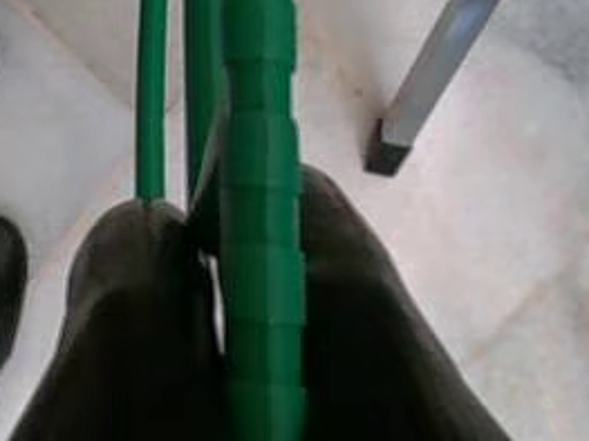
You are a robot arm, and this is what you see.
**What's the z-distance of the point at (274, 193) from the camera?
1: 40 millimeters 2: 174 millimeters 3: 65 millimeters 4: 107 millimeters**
3

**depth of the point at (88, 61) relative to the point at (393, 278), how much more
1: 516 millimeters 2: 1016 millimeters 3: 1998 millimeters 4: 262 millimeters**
1

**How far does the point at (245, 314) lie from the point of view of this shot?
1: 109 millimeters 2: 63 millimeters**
2

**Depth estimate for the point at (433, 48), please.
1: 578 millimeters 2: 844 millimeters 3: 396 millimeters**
1

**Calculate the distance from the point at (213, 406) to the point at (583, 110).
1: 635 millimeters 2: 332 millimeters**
1

